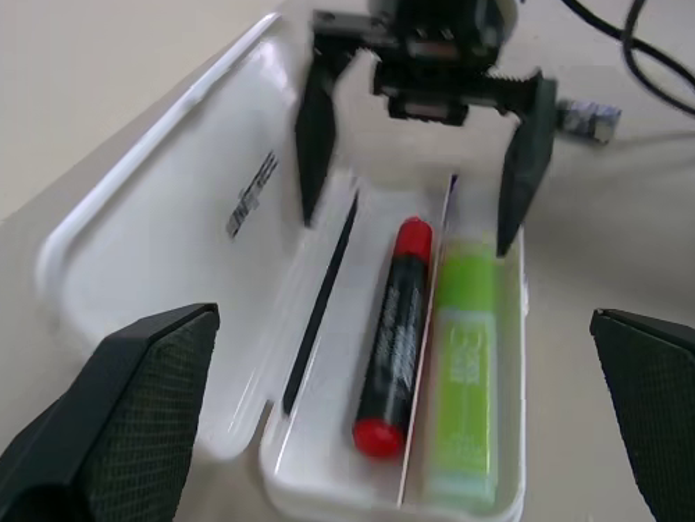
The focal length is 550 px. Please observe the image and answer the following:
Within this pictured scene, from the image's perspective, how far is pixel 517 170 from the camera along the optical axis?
21.2 centimetres

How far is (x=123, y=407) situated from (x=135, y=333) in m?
0.02

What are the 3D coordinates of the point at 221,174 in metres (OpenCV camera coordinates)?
(-0.046, -0.031, 0.205)

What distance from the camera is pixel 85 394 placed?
6.6 cm

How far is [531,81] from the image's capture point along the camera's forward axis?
0.23 metres

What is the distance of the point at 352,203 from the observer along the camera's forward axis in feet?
0.99

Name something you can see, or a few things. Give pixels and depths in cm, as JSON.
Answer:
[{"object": "red marker", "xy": [395, 337], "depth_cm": 21.7}, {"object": "neon green highlighter", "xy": [464, 373], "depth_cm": 20.6}]

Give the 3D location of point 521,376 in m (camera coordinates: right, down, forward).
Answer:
(0.067, 0.045, 0.206)

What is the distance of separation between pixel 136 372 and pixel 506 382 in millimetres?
167

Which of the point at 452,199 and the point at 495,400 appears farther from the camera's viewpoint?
the point at 452,199

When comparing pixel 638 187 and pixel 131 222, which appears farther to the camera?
pixel 638 187

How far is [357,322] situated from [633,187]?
7.26 inches

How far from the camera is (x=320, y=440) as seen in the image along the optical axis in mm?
201

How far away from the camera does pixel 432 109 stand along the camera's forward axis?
239 millimetres

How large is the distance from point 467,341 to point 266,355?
83 mm

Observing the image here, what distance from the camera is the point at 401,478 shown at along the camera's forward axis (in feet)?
0.61

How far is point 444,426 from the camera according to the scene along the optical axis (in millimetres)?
190
